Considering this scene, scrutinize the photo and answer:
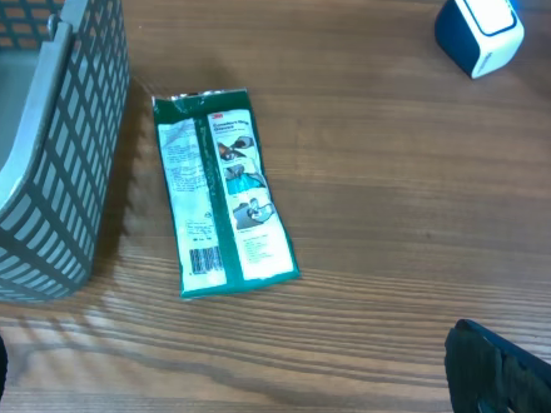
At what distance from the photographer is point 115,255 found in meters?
0.471

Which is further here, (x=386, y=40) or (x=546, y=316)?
(x=386, y=40)

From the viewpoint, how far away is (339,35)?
0.677 metres

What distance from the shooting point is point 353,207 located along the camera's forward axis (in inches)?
21.18

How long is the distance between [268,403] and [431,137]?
42.2cm

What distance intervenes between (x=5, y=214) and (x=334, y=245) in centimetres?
38.4

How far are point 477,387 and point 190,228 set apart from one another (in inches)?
16.63

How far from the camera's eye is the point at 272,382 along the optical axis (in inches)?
17.08

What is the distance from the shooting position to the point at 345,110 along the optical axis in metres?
0.608

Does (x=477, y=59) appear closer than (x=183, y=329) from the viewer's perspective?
No

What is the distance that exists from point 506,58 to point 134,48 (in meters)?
0.581

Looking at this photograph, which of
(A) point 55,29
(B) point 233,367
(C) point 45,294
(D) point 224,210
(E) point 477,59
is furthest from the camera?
(E) point 477,59

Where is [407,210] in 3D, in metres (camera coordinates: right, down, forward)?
(0.169, 0.006, 0.546)

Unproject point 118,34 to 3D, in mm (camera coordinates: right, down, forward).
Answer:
(-173, -189, 427)

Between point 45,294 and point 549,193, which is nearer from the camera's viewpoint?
point 45,294

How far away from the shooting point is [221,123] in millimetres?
550

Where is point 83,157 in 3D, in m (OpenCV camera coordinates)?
(-0.172, -0.044, 0.347)

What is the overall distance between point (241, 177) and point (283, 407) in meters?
0.266

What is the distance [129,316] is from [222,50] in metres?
0.424

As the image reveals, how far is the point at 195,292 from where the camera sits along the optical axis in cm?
44.8

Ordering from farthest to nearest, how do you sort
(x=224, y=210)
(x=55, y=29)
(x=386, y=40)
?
(x=386, y=40) → (x=224, y=210) → (x=55, y=29)

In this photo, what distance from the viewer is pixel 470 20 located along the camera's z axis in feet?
2.022

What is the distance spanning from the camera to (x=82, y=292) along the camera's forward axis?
0.447 m
